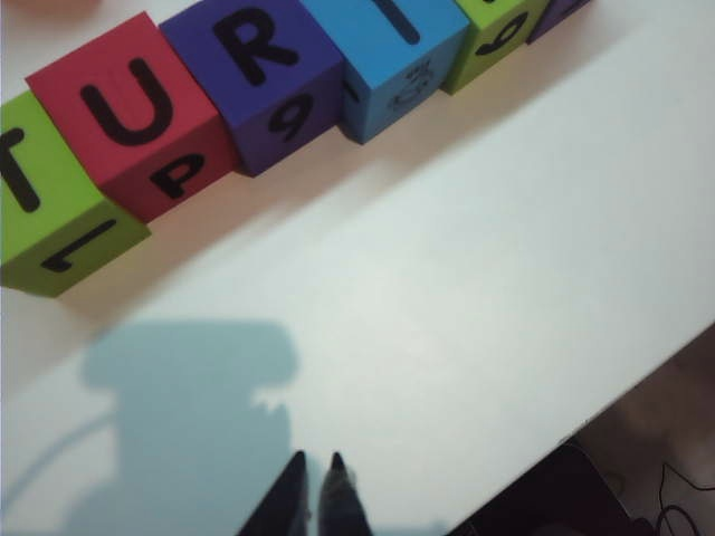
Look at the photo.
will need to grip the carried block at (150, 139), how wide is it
around 4.9 cm
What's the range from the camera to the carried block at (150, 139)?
around 18.4 cm
